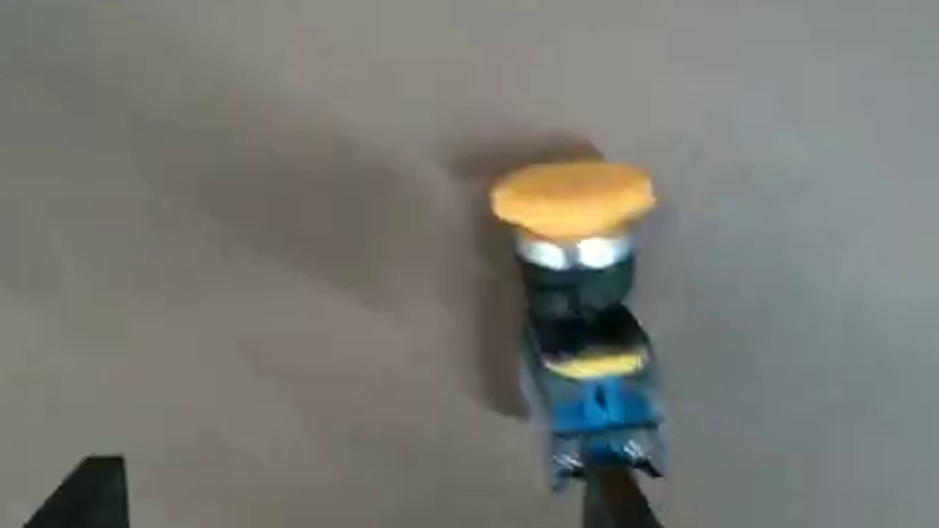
The side-to-side move that centers the gripper on the domed yellow-topped bottle seen at (x=583, y=312) is 0.052 meters to the right.
